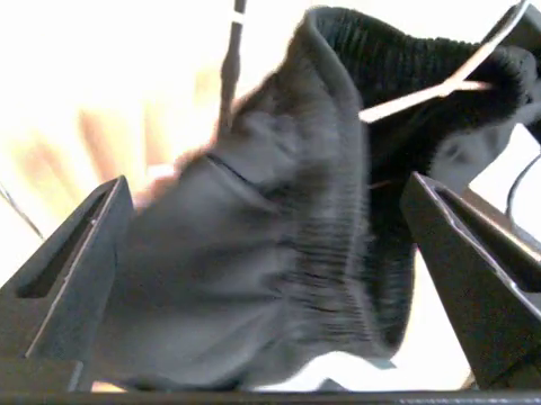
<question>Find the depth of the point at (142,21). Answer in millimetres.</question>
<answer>around 749 mm</answer>
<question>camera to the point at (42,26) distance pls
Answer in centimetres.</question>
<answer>around 59.3 cm</answer>
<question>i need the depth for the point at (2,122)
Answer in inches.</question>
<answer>around 25.6 in</answer>
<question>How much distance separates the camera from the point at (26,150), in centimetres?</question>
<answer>around 73.3 cm</answer>
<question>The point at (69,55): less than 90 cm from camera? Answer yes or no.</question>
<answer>yes</answer>
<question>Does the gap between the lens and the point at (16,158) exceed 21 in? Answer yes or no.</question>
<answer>yes</answer>
